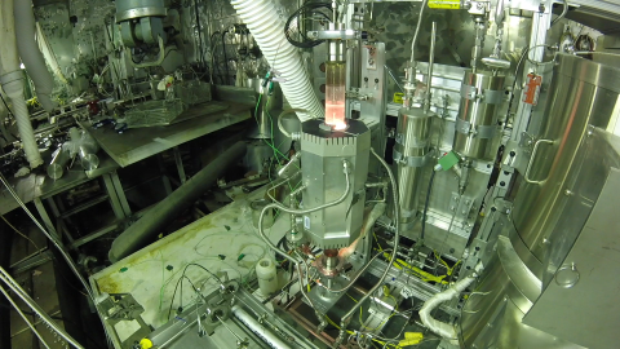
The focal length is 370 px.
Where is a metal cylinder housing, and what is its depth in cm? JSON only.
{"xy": [333, 181], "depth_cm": 97.2}
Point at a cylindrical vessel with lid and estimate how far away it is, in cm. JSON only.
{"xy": [411, 159], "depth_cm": 120.8}
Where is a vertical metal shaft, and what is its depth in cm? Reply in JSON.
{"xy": [430, 66], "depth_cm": 114.1}
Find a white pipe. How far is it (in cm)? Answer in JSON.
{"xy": [441, 299], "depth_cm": 99.7}
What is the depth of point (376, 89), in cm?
133.9
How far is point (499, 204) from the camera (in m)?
1.156
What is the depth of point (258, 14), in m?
1.163
